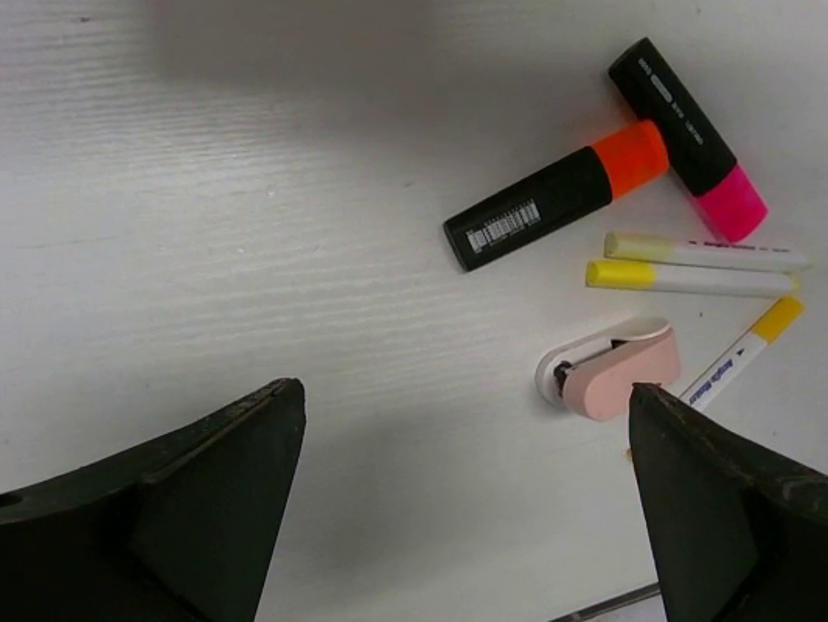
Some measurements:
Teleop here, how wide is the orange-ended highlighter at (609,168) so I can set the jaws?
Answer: I'd put it at 1.0 inches.
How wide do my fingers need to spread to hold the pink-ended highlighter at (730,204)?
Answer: About 0.9 inches.
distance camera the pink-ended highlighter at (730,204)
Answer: The pink-ended highlighter at (730,204) sits about 11.5 inches away.
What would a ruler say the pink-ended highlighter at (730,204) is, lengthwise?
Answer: Looks like 4.2 inches.
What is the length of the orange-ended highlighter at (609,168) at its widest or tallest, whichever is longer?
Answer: Somewhere around 4.2 inches.
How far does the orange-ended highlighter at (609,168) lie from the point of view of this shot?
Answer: It's about 10.4 inches away.
